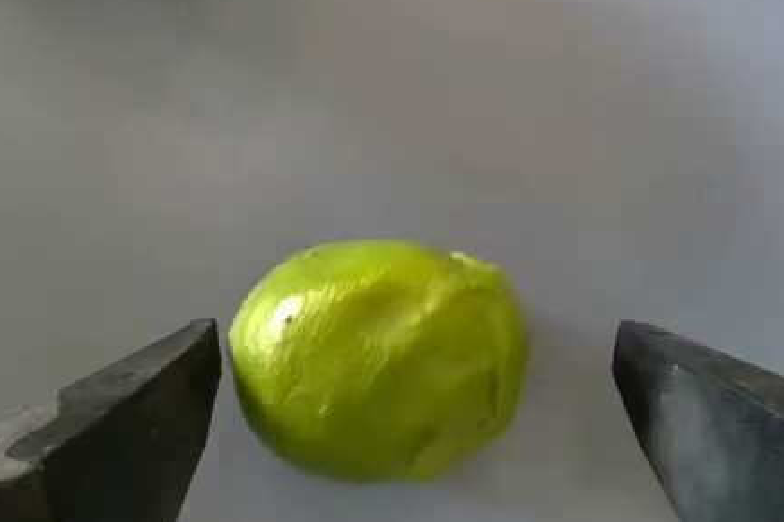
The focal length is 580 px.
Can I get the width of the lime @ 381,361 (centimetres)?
5.2 centimetres
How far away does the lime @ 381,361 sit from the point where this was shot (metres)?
0.092 metres
